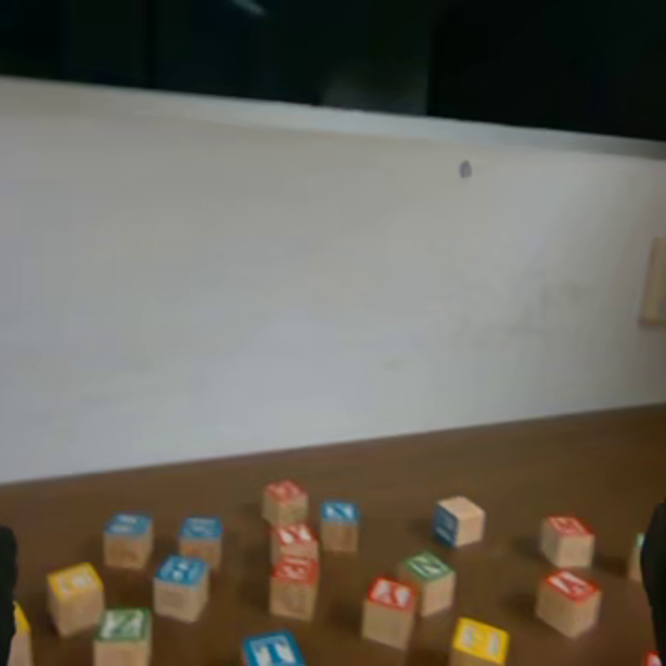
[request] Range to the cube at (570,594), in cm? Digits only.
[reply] 42.9
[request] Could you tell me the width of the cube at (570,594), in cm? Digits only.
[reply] 4.5
